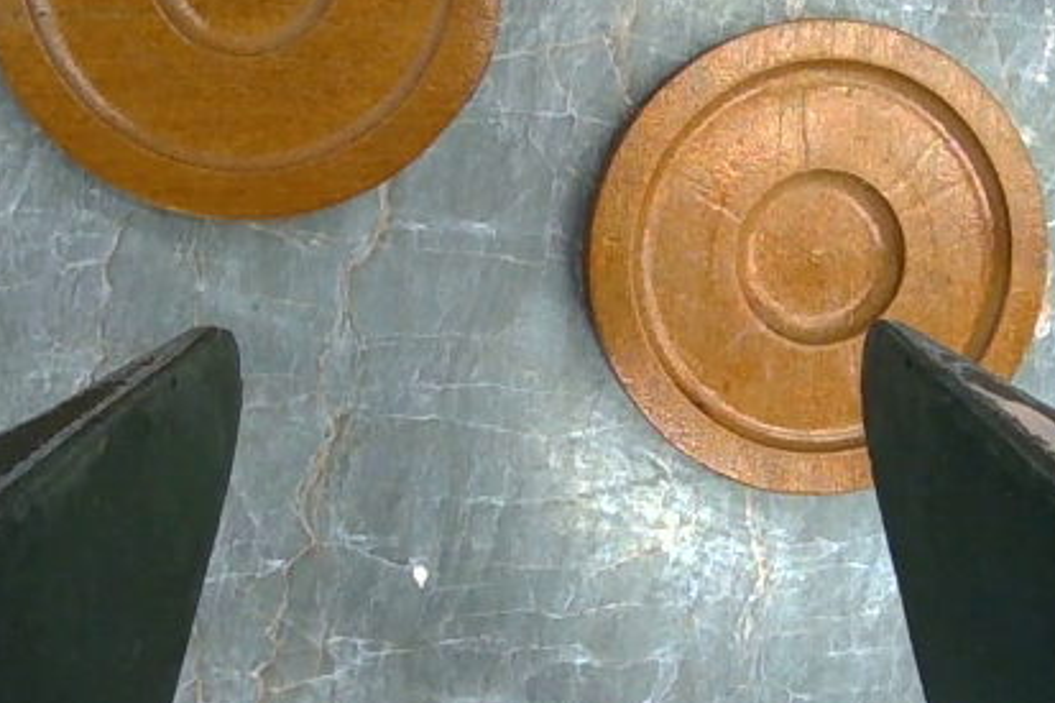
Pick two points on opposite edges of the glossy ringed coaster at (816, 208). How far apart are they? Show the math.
True size: about 10.8 cm
Edges: (627, 391), (997, 106)
Size in pixels = sqrt((997 - 627)^2 + (391 - 106)^2) = 467 px
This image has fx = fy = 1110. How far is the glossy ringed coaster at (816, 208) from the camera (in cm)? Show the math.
Distance from the camera = focal length * true size / size in pixels = 1110 * 10.8 / 467 = 25.7 cm
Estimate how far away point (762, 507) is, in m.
0.266
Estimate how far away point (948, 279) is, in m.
0.260
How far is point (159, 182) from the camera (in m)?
0.232
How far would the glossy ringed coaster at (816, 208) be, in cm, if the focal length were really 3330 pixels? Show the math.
Distance from the camera = focal length * true size / size in pixels = 3330 * 10.8 / 467 = 77.0 cm
